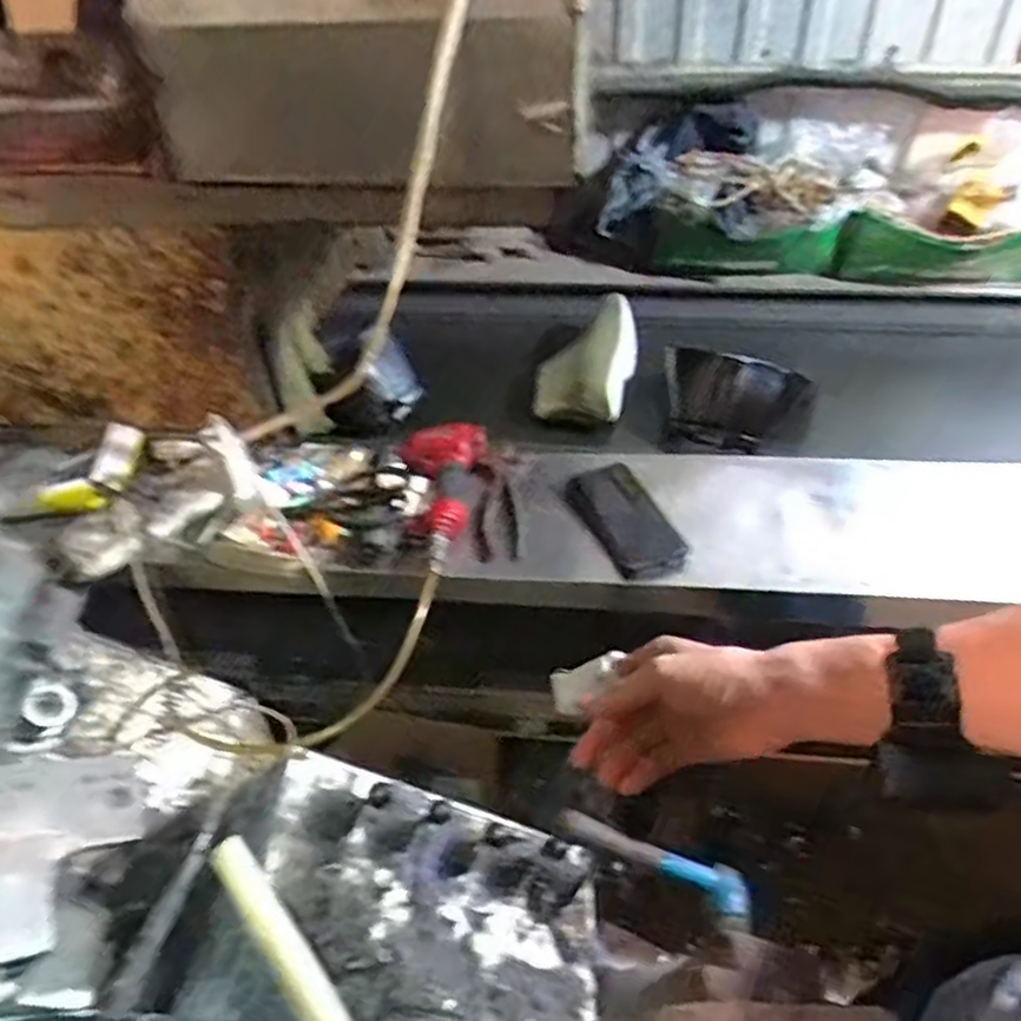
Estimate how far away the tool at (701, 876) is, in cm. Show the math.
Edge pixels: (562, 810), (751, 928)
Real size across the view ≈ 13.3 cm
Size in the image = √((751 - 562)² + (928 - 810)²) = 223 px
Focal length ≈ 800 px
Depth = focal length · real size / size in the image = 800 · 13.3 / 223 = 47.7 cm
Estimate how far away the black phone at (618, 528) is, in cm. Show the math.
Edge pixels: (587, 470), (667, 576)
Real size across the view ≈ 16.1 cm
Size in the image = √((667 - 587)² + (576 - 470)²) = 133 px
Depth = focal length · real size / size in the image = 800 · 16.1 / 133 = 96.8 cm
